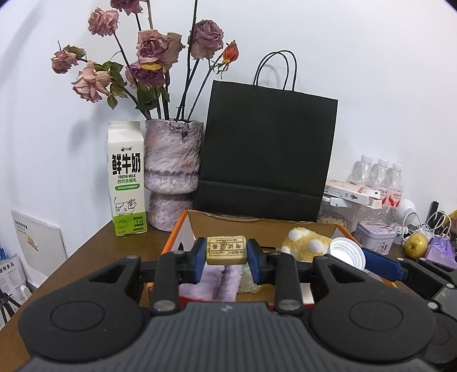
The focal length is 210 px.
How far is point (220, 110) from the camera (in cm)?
38.8
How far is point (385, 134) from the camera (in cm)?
46.9
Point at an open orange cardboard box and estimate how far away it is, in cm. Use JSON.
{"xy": [177, 232], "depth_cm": 33.3}
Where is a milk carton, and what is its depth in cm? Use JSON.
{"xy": [125, 183], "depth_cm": 38.8}
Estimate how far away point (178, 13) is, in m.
0.411
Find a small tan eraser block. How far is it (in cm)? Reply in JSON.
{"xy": [226, 249], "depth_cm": 14.2}
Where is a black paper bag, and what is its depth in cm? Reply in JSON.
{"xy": [265, 154], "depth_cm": 40.2}
